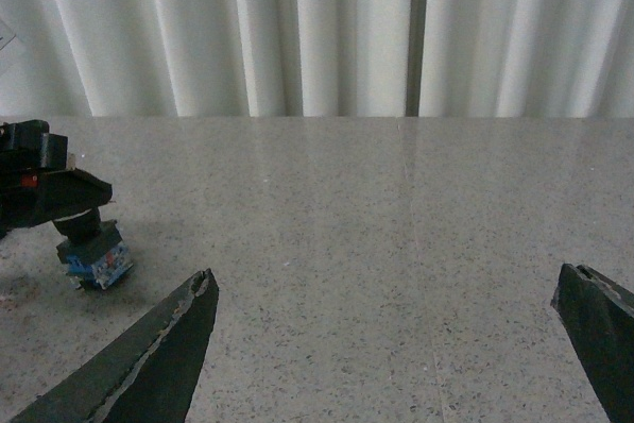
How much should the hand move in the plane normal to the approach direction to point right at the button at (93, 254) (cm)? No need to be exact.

18 centimetres to the left / 12 centimetres down

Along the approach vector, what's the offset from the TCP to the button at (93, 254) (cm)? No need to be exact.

15 centimetres

